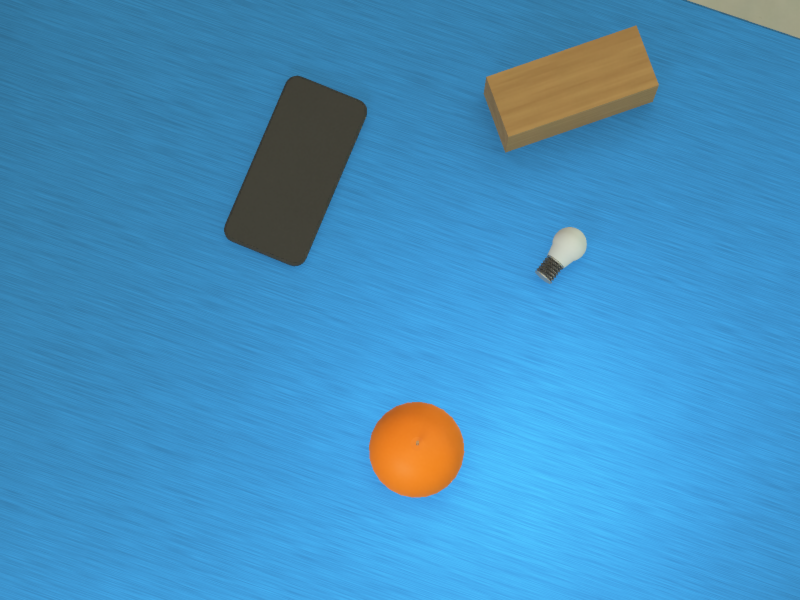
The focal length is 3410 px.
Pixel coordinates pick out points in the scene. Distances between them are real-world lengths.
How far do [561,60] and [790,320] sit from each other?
0.28 metres

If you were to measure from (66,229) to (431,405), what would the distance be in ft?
1.08

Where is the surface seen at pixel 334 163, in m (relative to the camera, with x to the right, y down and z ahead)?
(-0.053, -0.110, 2.739)

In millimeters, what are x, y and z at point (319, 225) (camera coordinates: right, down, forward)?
(-64, -60, 2731)

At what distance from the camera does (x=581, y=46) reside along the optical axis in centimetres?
270.7

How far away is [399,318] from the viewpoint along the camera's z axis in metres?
2.73

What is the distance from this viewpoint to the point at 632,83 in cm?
270.3

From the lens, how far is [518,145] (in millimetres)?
2741

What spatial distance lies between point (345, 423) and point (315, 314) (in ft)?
0.30

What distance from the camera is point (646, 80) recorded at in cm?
270.3

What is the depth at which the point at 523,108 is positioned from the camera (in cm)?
269.8

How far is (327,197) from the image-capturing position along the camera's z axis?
2.73 metres

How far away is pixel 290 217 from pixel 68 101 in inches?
8.04

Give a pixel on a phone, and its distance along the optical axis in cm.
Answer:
(295, 171), 273.7 cm

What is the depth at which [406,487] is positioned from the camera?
2651mm
